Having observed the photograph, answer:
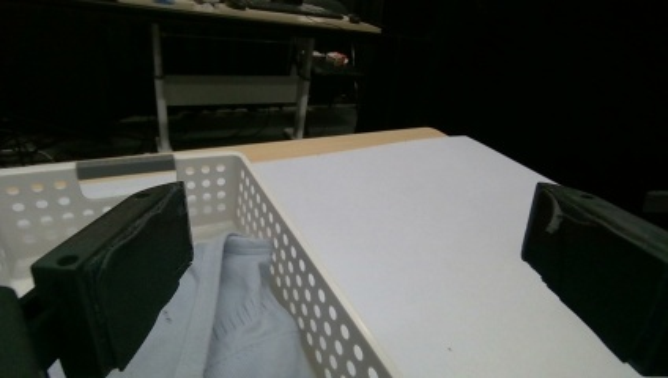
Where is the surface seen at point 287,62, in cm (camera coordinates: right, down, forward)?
(-29.5, -80.4, 215.9)

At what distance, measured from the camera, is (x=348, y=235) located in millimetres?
403

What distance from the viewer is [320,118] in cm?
248.0

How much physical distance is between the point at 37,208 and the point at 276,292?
0.206 m

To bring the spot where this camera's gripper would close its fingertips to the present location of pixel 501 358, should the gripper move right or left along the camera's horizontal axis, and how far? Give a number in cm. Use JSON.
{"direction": "right", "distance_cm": 13.7}

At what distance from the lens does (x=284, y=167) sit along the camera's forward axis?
1.667 feet

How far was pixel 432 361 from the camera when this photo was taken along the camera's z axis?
0.282 metres

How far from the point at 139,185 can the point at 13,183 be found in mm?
150

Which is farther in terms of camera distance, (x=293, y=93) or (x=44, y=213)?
(x=293, y=93)

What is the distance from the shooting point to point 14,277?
280 millimetres

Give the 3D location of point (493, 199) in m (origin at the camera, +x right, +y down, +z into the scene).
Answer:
(0.256, 0.016, 0.548)

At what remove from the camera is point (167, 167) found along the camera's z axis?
1.035 feet

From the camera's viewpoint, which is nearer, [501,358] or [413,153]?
[501,358]

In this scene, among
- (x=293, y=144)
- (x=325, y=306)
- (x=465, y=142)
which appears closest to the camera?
(x=325, y=306)

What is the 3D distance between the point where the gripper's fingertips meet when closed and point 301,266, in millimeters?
150

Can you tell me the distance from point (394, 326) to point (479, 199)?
0.312m

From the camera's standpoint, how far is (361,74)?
6.983 ft

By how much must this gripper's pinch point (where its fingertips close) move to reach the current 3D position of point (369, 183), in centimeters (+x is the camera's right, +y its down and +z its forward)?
(4.3, -1.6, 40.2)

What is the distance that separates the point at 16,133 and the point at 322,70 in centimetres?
156.7

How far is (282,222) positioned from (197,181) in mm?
119

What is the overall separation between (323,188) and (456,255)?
0.194 m

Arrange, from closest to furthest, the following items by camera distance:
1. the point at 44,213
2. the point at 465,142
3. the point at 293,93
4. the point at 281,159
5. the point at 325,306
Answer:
the point at 325,306
the point at 44,213
the point at 281,159
the point at 465,142
the point at 293,93

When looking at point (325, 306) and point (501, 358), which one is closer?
point (325, 306)

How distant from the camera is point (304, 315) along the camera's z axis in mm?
253

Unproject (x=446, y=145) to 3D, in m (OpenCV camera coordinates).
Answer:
(0.234, -0.091, 0.712)

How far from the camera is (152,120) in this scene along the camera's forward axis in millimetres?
1978

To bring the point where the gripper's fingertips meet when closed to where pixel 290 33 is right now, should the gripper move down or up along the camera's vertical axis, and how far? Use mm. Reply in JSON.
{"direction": "up", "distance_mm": 538}
